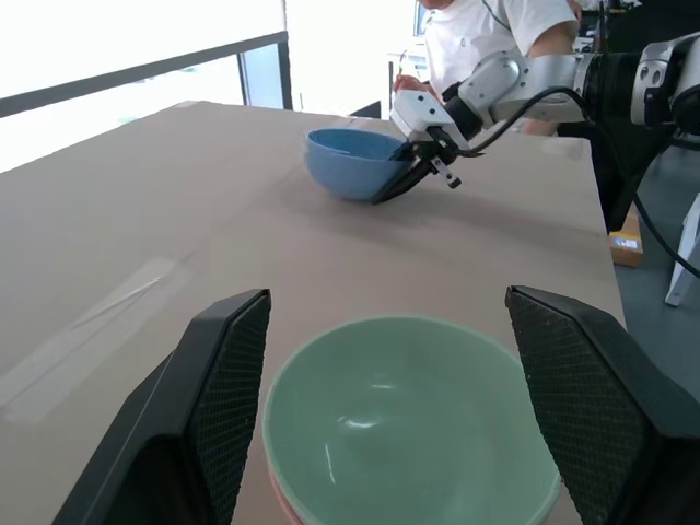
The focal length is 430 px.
estimated depth of the white shirt (centimeters): 97
the green bowl at pixel (407, 426) depth (centimeters): 25
